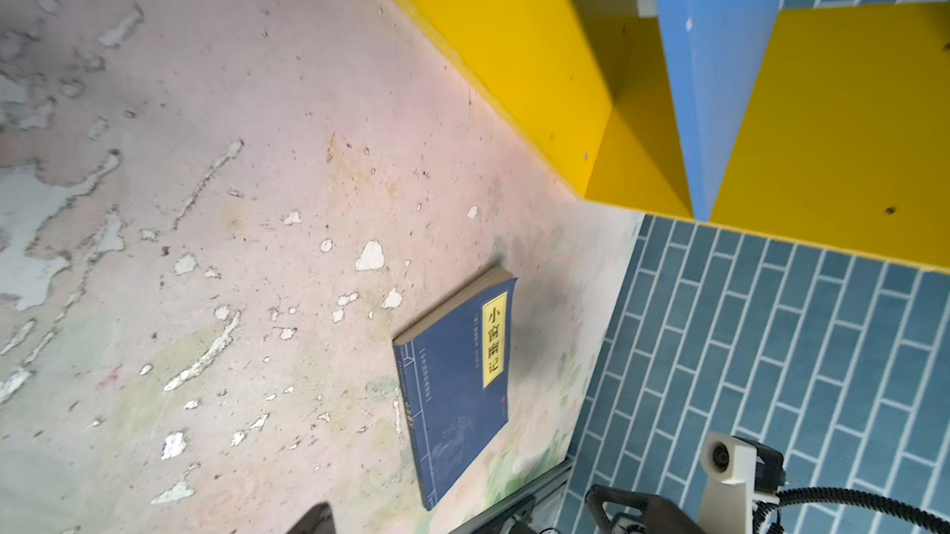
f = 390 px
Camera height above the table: 18.6 centimetres.
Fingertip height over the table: 15.1 centimetres.
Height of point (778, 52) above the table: 15.8 centimetres.
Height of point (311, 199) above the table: 0.0 centimetres.
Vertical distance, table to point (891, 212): 27.2 centimetres.
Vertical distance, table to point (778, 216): 20.0 centimetres.
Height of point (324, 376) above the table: 0.0 centimetres.
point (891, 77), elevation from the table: 24.3 centimetres.
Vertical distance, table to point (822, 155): 21.6 centimetres.
